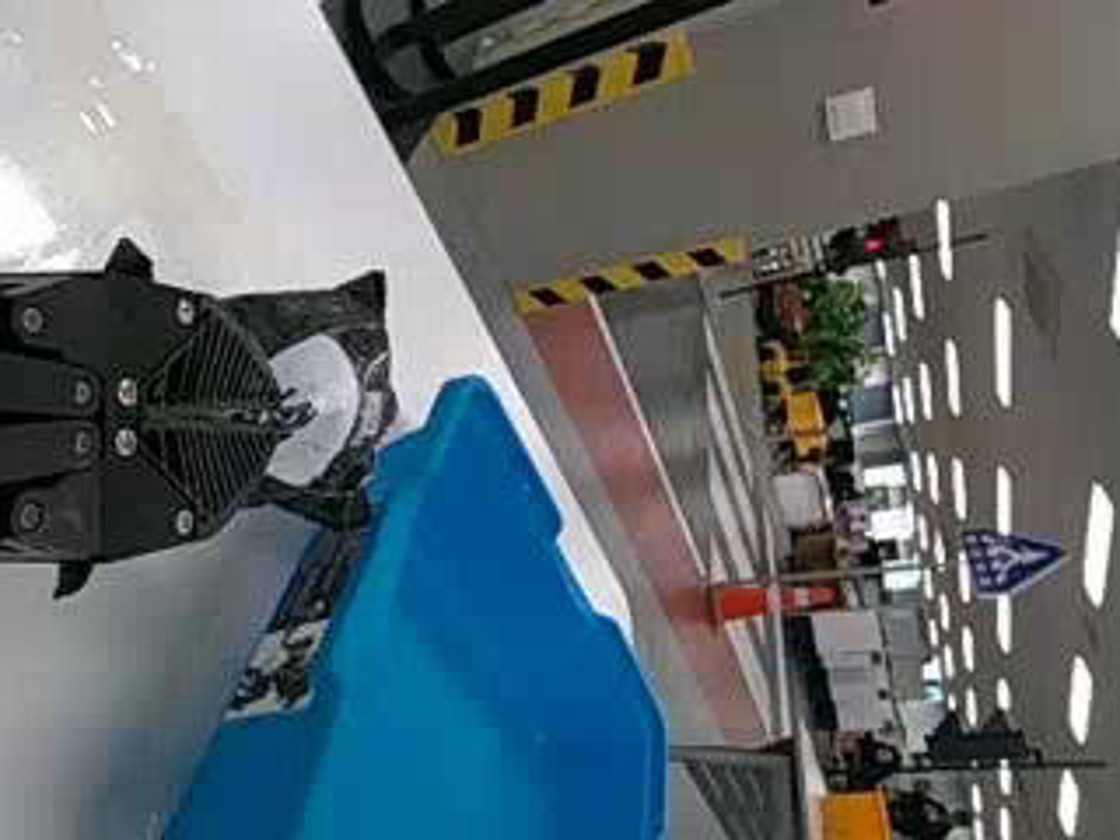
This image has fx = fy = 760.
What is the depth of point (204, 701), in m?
0.265
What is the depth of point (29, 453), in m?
0.120
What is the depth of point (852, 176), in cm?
216.6
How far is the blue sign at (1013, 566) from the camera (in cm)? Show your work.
Physical size ≈ 34.6 cm
Opposite edges: (1013, 533), (1013, 593)
Apparent size = 593 − 533 = 60 px
Depth = focal length × physical size / apparent size = 760 × 34.6 / 60 = 438.3 cm
